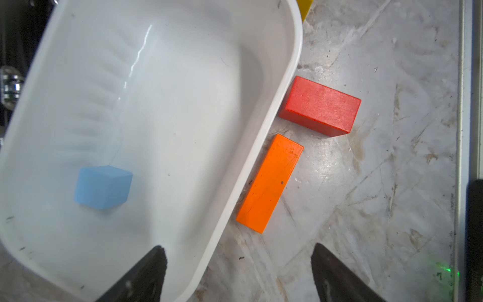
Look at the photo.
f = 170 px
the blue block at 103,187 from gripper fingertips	0.13 m
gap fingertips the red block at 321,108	0.12 m
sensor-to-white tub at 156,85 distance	0.18 m
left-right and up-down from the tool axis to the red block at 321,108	right by 0.07 m and up by 0.06 m
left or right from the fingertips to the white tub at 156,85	left
